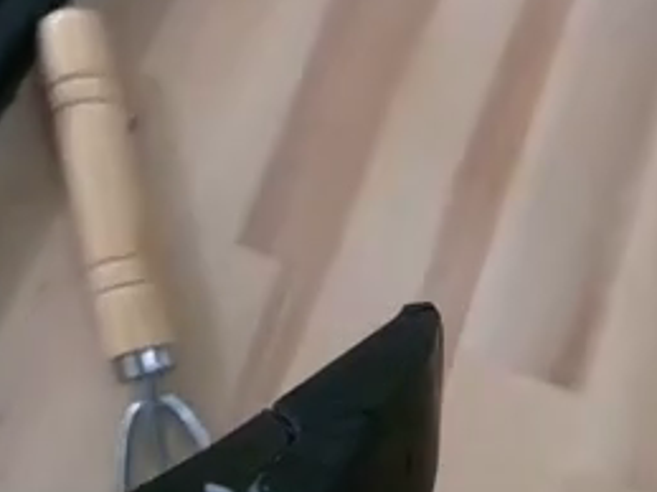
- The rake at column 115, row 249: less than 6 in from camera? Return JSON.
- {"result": false}
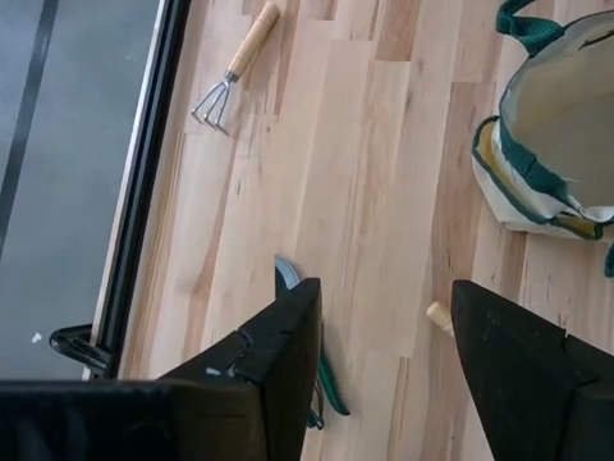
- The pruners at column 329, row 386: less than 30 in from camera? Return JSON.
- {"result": true}
